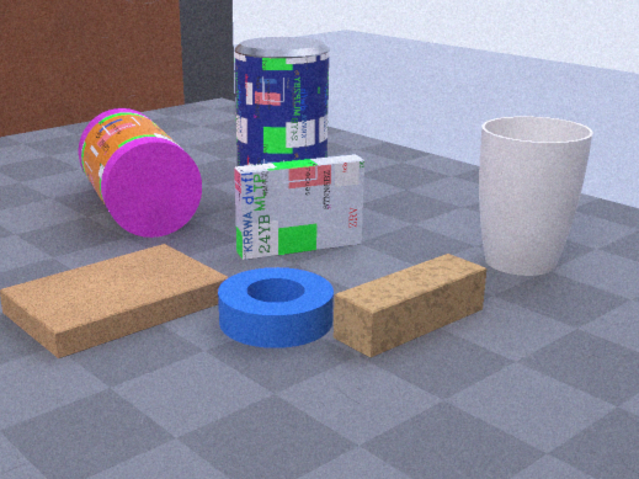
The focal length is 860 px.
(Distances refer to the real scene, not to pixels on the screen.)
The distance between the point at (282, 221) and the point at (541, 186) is 0.161 m.
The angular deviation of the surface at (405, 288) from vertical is 90°.
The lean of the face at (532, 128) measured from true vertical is 1°.
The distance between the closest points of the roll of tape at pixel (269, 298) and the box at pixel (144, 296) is 0.006 m.
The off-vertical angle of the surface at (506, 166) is 2°.
